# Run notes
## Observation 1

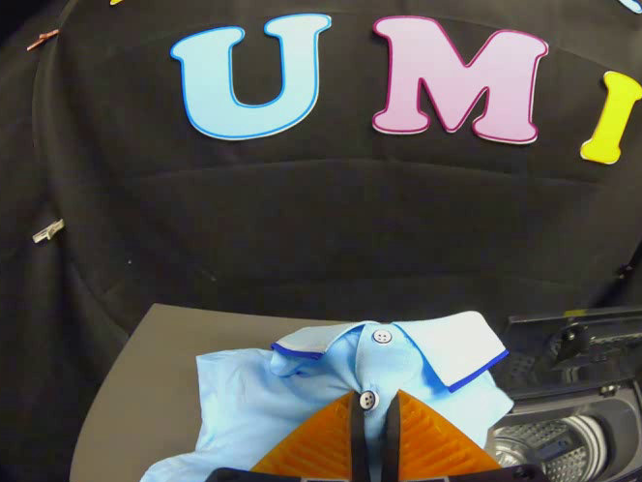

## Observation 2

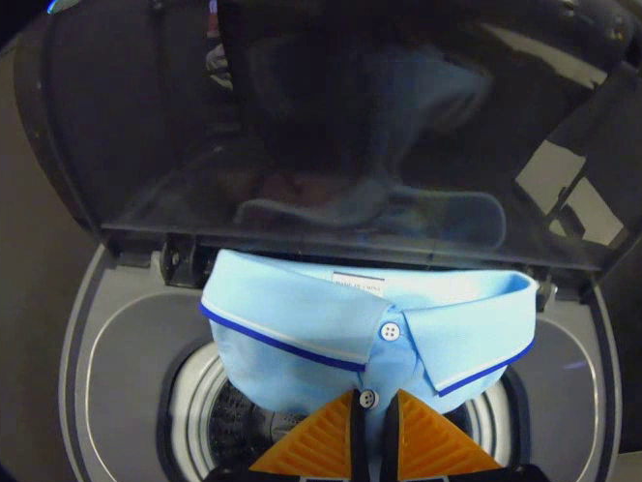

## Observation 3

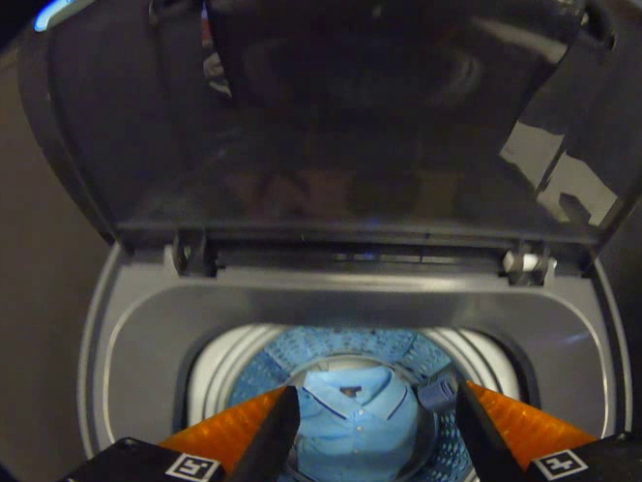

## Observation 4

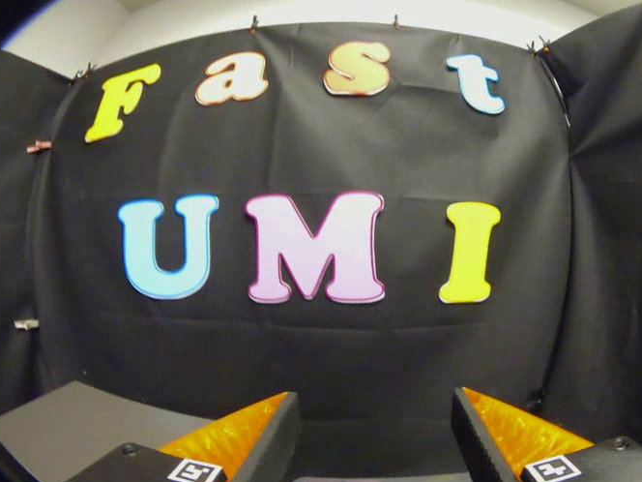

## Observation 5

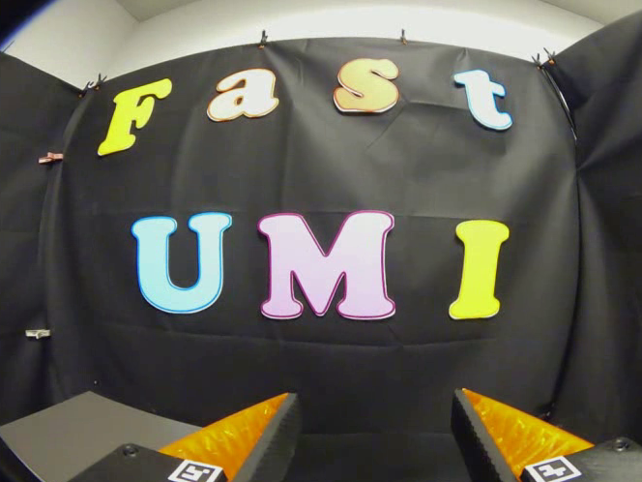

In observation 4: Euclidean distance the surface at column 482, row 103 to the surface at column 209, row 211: 0.858 metres.
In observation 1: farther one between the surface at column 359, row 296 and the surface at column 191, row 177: The surface at column 359, row 296.
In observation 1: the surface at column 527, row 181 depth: 0.595 metres.
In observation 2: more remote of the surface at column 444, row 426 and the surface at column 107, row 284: The surface at column 107, row 284.
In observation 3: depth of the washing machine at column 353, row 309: 0.207 metres.
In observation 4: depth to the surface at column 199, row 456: 0.077 metres.
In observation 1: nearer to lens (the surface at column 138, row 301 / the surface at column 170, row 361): The surface at column 170, row 361.
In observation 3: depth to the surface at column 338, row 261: 0.204 metres.
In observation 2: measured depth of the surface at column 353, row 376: 0.138 metres.
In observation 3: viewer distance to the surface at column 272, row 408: 0.119 metres.
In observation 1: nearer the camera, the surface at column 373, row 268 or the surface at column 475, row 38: The surface at column 475, row 38.
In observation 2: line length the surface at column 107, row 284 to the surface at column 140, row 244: 0.042 metres.
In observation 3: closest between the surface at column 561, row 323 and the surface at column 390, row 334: The surface at column 561, row 323.
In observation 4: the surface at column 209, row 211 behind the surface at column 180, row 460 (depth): 0.748 metres.
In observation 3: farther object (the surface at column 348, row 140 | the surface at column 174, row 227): The surface at column 174, row 227.
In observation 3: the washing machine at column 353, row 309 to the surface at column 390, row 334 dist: 0.048 metres.
